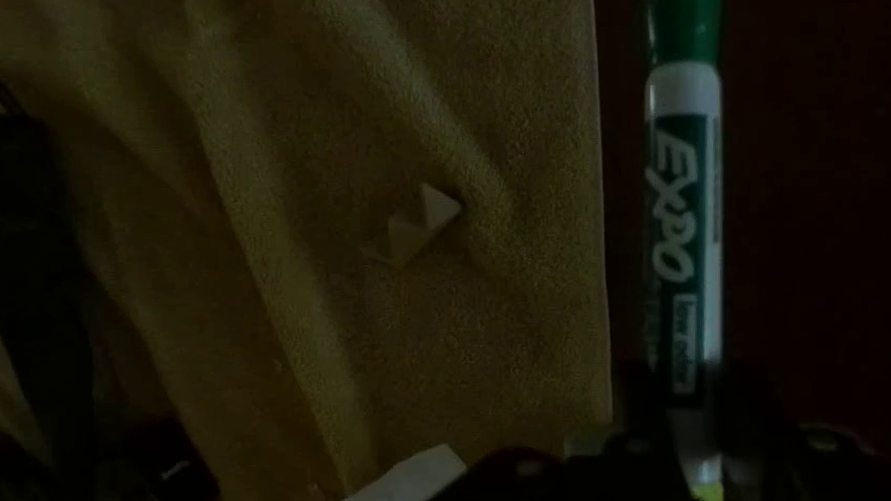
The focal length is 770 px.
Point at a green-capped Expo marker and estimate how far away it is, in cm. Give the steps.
Position in the image: (680, 142)
Endpoints: (644, 229), (721, 229)
Size in the image = 721 - 644 = 77 px
Real size ~ 1.7 cm
Depth = focal length * real size / size in the image = 770 * 1.7 / 77 = 17.0 cm
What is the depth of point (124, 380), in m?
0.569
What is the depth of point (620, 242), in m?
0.412
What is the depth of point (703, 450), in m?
0.168
